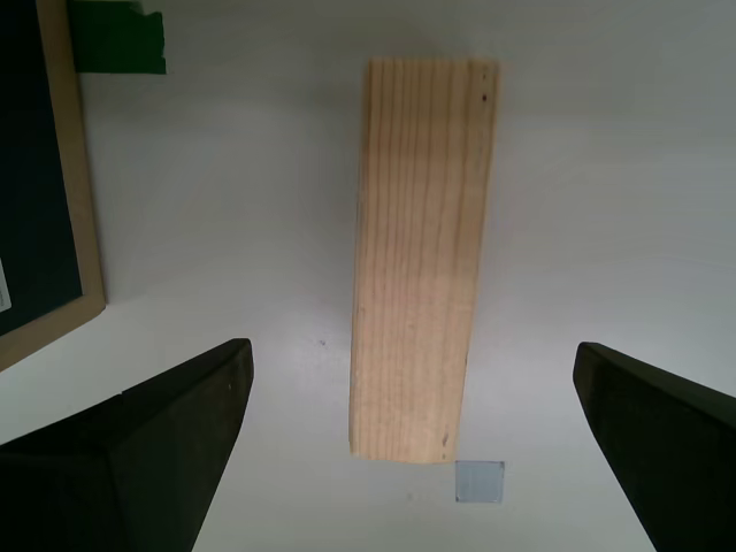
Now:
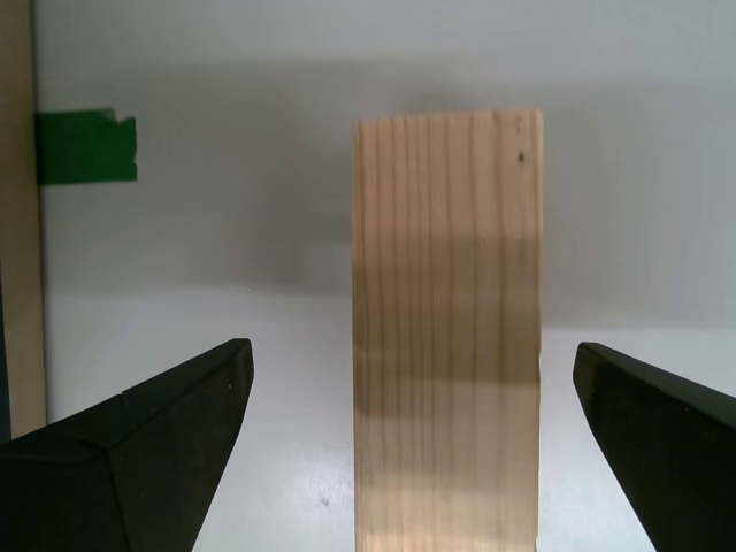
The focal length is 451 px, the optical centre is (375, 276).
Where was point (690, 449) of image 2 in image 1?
on the gripper
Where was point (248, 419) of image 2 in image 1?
[264, 280]
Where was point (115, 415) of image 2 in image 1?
on the gripper
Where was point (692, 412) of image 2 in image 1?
on the gripper
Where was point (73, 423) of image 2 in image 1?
on the gripper
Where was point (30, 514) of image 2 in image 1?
on the gripper
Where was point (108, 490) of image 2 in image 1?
on the gripper
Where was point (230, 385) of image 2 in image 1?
on the gripper
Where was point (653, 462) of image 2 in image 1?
on the gripper
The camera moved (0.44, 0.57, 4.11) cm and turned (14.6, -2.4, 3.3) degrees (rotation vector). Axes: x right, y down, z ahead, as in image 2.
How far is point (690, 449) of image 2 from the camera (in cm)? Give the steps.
In image 1: it moves with the camera, so can't triangulate
Depth: about 7.2 cm
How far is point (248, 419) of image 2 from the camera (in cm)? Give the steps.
In image 1: (264, 280)
Lens distortion: small
With the camera's turn undone = (264, 280) rotated by (-14.6, 2.4, -3.3) degrees = (284, 403)
Disparity in x = 284 - 248 = 36 px
Pixels from centre = 284 - 375 = -91 px
Depth = (focal length * move right - pixels from centre * move ahead) / disparity = (451 * 0.44 - (-91) * 4.11) / 36 = (198.44 - (-374.01)) / 36 = 572.45 / 36 = 15.9 cm
